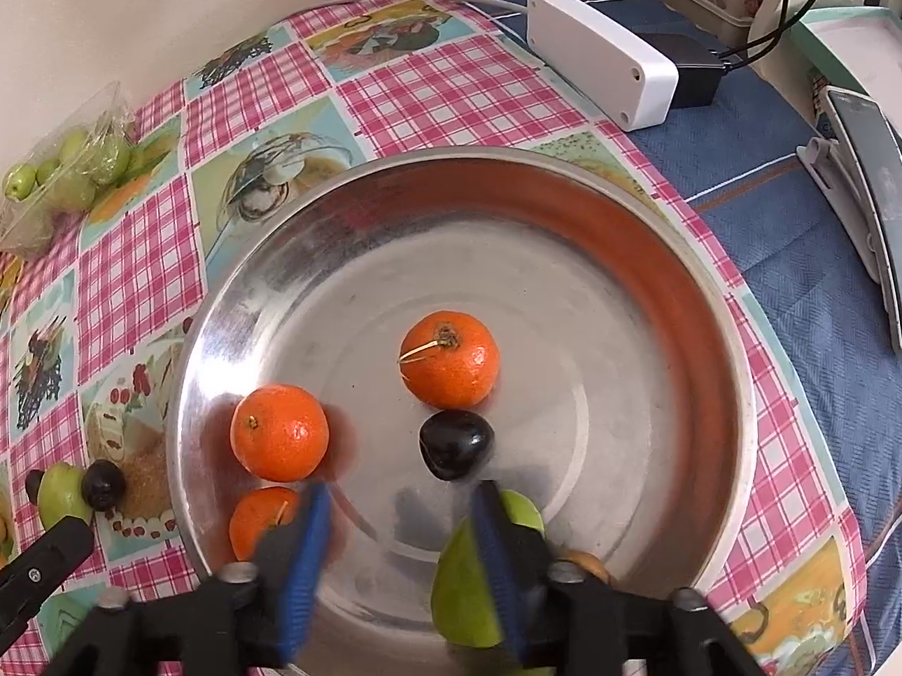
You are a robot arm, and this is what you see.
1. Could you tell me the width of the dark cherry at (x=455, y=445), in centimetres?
2.6
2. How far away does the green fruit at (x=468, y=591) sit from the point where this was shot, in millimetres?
124
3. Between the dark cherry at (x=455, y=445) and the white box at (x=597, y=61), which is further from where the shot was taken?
white box
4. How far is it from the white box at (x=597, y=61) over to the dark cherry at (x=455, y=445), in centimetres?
22.4
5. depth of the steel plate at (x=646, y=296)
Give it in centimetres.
15.2
